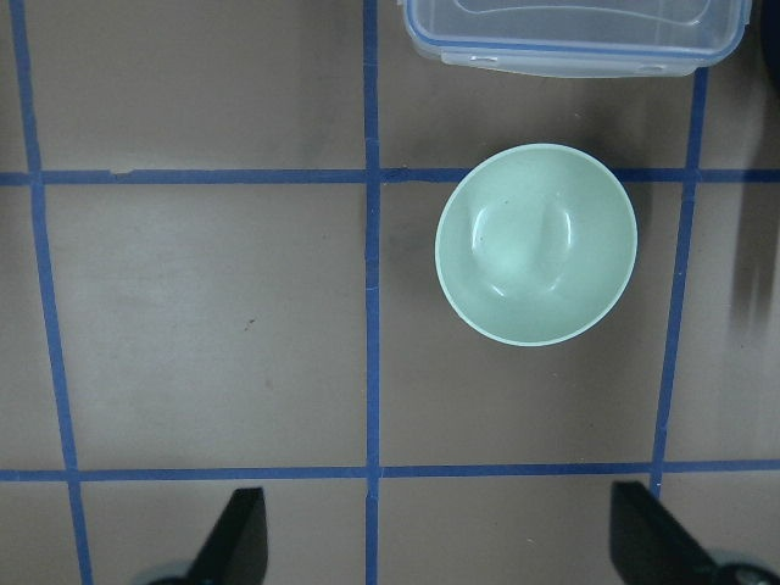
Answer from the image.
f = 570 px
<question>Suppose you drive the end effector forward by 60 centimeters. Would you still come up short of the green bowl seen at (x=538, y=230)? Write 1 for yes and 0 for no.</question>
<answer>0</answer>
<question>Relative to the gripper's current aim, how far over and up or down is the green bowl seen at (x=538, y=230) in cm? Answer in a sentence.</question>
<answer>Adjust 9.6 centimeters right and 7.4 centimeters up.</answer>
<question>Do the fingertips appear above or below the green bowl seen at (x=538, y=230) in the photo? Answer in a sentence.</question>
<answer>The fingertips appear below the green bowl seen at (x=538, y=230) in the photo.</answer>
